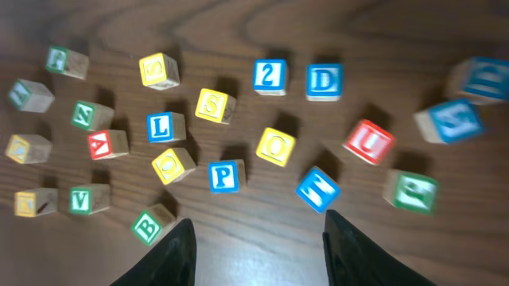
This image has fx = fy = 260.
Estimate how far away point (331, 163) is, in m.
0.26
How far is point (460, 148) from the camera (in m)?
0.23
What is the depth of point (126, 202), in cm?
32.1
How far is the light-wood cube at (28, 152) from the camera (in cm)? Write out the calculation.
Real size ≈ 3.7 cm
Endpoints: (28, 134), (28, 163)
Size in the image = 163 − 134 = 29 px
Distance from the camera = focal length × real size ÷ size in the image = 260 × 3.7 ÷ 29 = 33.2 cm
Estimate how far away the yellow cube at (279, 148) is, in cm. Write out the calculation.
Real size ≈ 3.0 cm
Endpoints: (261, 140), (290, 153)
Size in the image = √((290 − 261)² + (153 − 140)²) = 32 px
Distance from the camera = focal length × real size ÷ size in the image = 260 × 3.0 ÷ 32 = 24.4 cm
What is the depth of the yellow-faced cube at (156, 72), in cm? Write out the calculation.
Real size ≈ 4.1 cm
Endpoints: (141, 75), (177, 68)
Size in the image = √((177 − 141)² + (75 − 68)²) = 37 px
Distance from the camera = focal length × real size ÷ size in the image = 260 × 4.1 ÷ 37 = 28.8 cm
